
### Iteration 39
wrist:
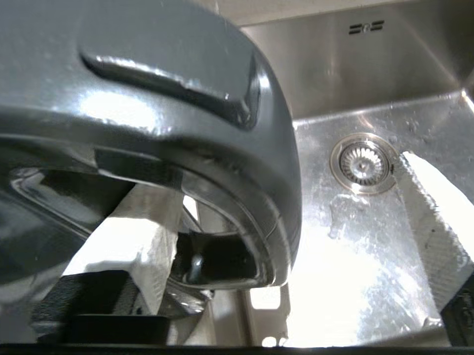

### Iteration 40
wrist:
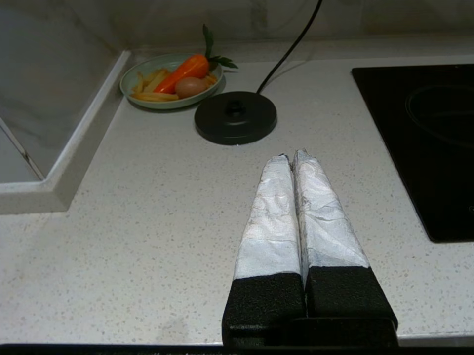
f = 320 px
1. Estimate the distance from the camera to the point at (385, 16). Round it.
64 cm
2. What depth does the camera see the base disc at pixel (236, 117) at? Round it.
53 cm
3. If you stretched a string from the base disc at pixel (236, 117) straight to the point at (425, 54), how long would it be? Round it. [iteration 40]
46 cm
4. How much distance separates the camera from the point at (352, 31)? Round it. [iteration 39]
41 cm
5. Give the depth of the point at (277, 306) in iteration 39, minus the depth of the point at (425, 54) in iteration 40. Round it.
-22 cm
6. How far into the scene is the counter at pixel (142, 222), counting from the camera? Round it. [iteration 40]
41 cm
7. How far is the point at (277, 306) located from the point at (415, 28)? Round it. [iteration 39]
43 cm
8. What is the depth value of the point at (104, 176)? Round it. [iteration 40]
48 cm
